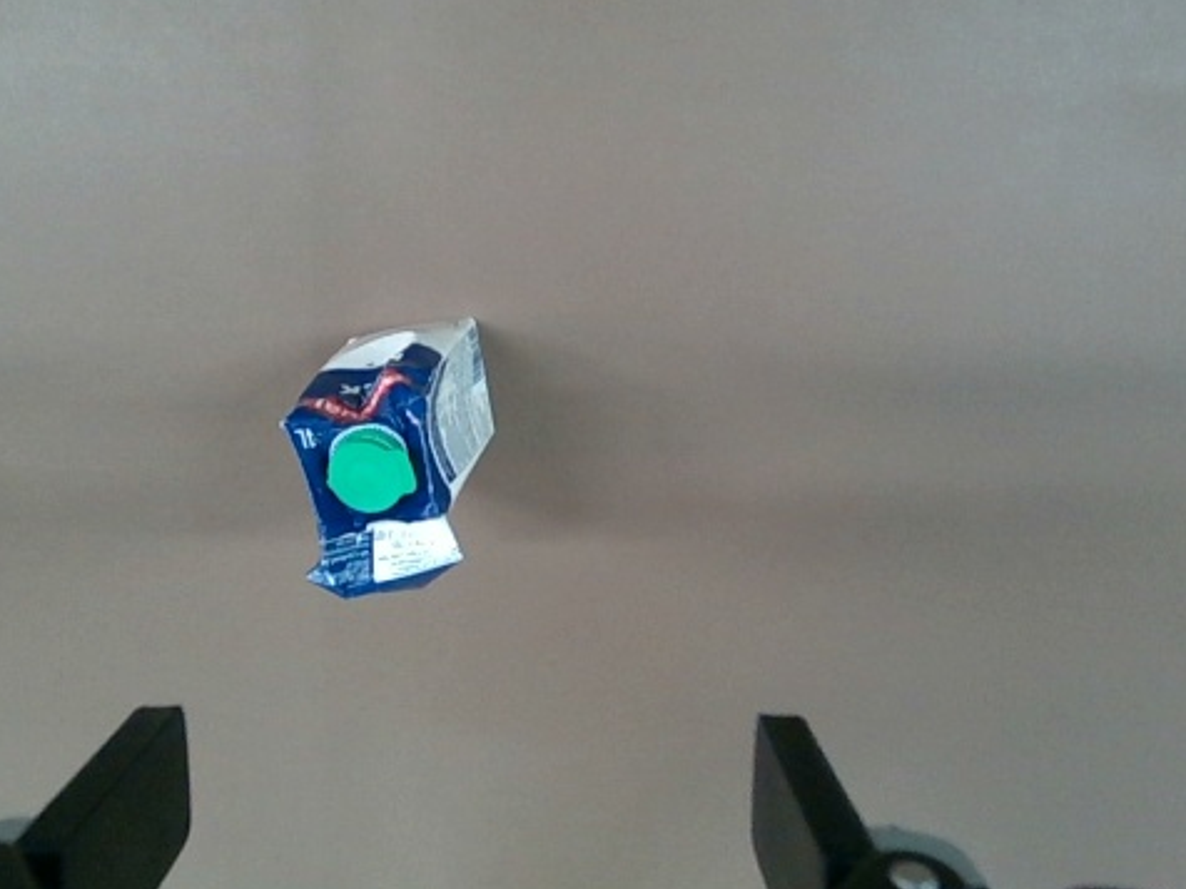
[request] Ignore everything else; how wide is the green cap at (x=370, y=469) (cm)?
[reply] 3.4 cm
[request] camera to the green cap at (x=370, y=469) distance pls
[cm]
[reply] 37.0 cm
